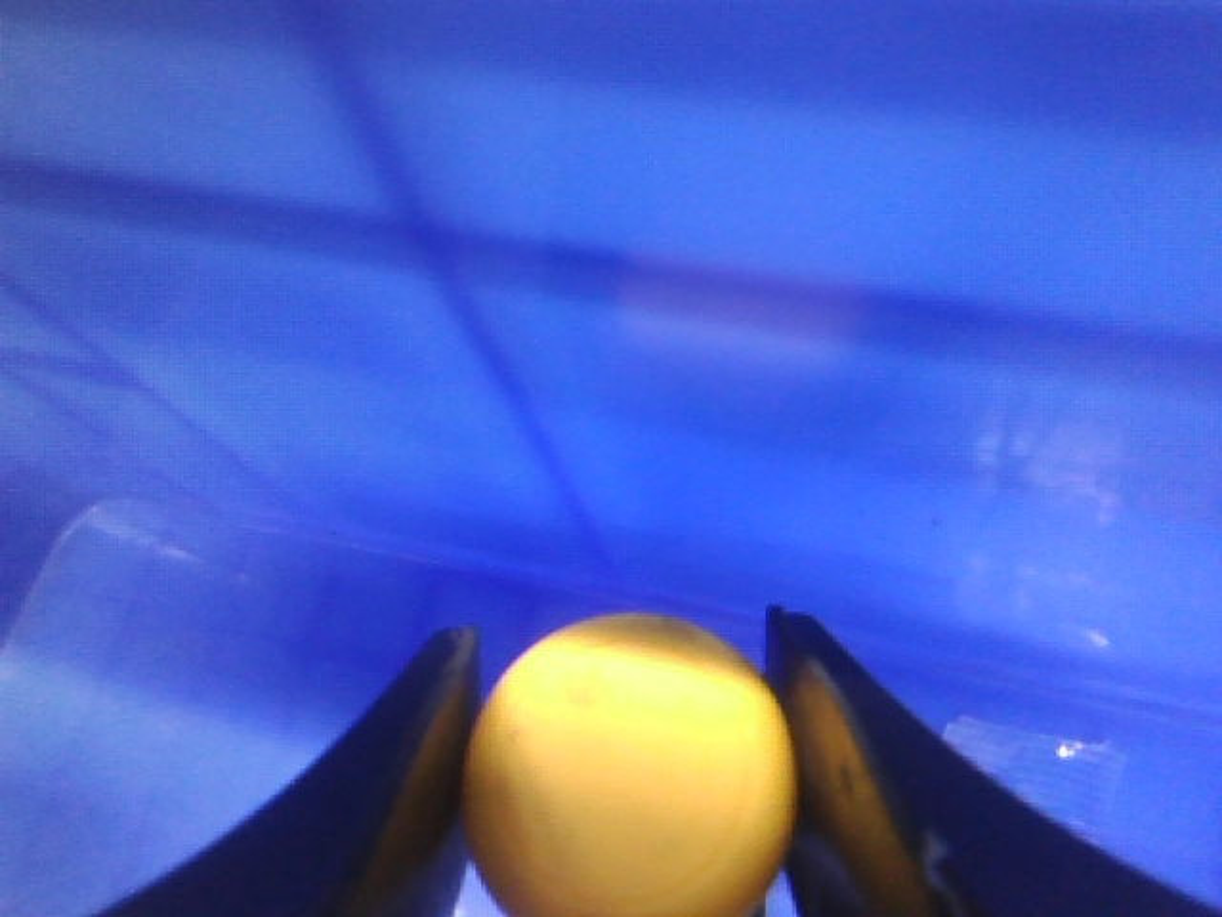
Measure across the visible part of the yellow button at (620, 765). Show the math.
True span ≈ 3.5 cm
Edges: (466, 765), (793, 765)
Span in the image = 793 − 466 = 327 px
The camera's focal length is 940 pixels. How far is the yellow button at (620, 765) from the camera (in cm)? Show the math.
Depth = focal length × true span / span in the image = 940 × 3.5 / 327 = 10.1 cm
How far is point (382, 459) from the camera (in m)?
0.143
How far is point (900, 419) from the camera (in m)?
0.089
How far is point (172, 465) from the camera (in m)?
0.180
